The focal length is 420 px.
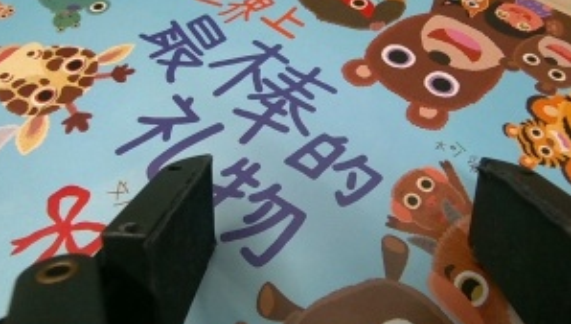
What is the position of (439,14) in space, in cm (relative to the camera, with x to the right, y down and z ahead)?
(5.8, -5.6, 15.4)

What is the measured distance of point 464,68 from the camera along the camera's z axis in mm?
138

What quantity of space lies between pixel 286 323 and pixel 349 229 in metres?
0.028

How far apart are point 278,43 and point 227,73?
23 mm

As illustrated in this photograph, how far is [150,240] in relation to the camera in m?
0.059

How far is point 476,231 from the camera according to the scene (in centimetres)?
9.9

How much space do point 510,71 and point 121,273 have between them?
133 mm

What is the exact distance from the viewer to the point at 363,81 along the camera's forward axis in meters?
0.135

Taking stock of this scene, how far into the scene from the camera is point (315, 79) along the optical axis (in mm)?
137

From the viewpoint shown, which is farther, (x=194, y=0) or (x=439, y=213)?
(x=194, y=0)

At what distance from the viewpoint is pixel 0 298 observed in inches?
3.95

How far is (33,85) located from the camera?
13.8 cm

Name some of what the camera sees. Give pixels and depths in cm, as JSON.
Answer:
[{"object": "animal-cover book", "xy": [280, 96], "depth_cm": 13.3}]

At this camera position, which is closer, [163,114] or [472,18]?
[163,114]

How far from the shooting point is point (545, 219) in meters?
0.066

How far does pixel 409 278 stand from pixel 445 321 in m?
0.012

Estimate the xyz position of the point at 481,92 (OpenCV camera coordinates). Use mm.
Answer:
(63, -22, 131)

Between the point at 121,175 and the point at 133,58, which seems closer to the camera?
the point at 121,175
